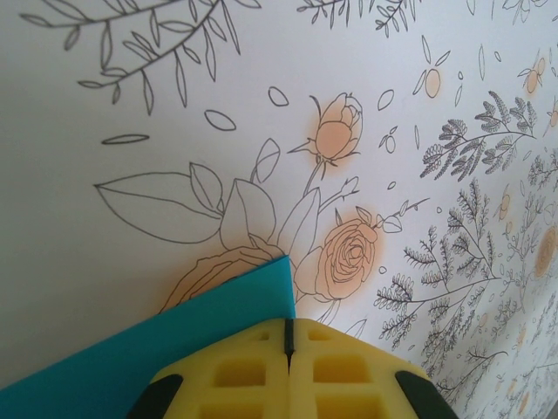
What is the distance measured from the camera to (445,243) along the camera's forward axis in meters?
0.144

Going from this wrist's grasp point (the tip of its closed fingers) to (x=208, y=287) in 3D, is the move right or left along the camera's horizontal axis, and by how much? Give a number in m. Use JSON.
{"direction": "left", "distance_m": 0.018}

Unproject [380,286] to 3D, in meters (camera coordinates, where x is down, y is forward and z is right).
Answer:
(0.027, 0.121, 0.035)

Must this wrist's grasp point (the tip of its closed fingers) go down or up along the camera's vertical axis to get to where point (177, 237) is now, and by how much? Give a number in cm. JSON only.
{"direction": "up", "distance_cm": 2.9}

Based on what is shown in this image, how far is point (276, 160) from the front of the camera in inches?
3.19

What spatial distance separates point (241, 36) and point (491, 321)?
0.216m

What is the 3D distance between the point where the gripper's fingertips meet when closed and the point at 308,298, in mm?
11

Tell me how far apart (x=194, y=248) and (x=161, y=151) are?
22 millimetres

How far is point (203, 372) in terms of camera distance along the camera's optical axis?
0.210 feet

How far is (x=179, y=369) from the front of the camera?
0.214 feet

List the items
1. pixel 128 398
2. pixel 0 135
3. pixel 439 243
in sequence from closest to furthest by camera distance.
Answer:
pixel 0 135, pixel 128 398, pixel 439 243

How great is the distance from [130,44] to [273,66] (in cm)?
3.0

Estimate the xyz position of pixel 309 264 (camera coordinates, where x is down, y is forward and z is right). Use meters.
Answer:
(0.015, 0.095, 0.008)

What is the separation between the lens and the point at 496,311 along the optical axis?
0.206 m

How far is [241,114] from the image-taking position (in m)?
0.073

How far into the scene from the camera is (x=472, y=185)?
148 millimetres

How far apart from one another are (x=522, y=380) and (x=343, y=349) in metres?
0.312

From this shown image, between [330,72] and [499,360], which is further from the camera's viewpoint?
[499,360]

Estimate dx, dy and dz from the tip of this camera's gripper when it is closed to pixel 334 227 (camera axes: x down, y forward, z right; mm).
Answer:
(-29, 5, 13)

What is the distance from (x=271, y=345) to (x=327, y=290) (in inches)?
1.31

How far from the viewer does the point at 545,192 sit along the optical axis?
8.42 inches

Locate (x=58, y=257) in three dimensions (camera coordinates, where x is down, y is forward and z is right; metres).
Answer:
(0.008, 0.057, -0.038)

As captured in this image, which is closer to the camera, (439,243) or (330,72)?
(330,72)

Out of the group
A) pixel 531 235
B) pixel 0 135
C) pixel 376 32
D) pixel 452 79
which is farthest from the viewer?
pixel 531 235

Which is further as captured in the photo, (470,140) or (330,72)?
(470,140)

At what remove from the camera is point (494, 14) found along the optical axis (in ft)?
0.422

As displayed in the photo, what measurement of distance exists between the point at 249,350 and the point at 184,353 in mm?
16
